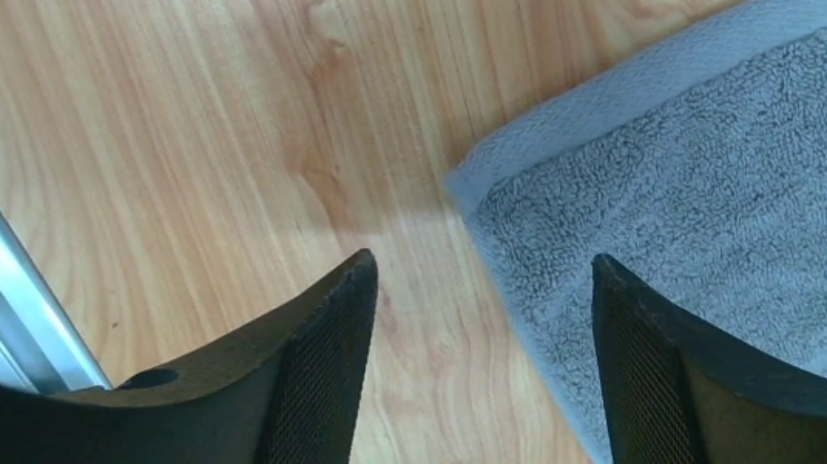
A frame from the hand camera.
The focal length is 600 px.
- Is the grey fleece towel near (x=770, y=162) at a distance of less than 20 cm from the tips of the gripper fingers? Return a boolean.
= True
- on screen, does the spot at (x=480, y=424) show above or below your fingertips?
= Below
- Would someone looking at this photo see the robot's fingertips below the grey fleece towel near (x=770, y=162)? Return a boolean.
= True
